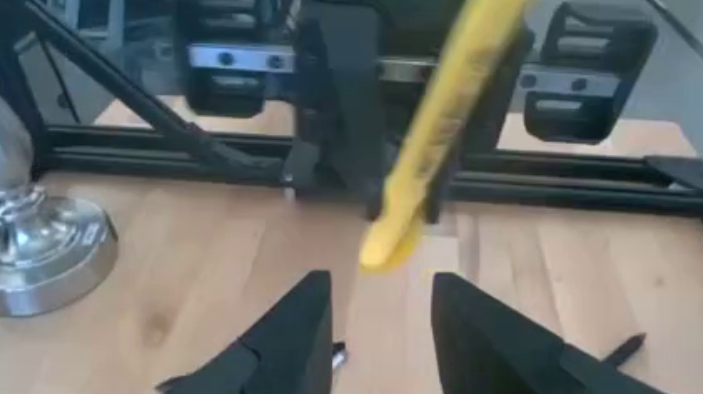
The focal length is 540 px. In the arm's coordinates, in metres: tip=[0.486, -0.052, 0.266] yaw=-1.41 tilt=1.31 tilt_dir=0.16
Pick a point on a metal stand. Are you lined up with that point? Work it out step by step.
Metal stand: pixel (9, 207)
Going straight down, the gripper lands: below the picture
Offset right in the picture ≈ -0.286 m
Offset up in the picture ≈ 0.298 m
Picture right, in the arm's axes = (cos(yaw), sin(yaw)) = (cos(-1.41), sin(-1.41)) = (0.160, -0.987)
Picture up, in the arm's axes = (-sin(yaw), cos(yaw)) = (0.987, 0.160)
Move = offset right · picture right + offset up · picture up = -0.286 · (0.160, -0.987) + 0.298 · (0.987, 0.160) = (0.248, 0.330) m
Goal = tip + move = (0.486, -0.052) + (0.248, 0.330) = (0.734, 0.278) m
Length of the move = √(0.248² + 0.330²) = 0.413 m
Lined up (within 0.02 m)? 0.413 ≥ 0.02, so no
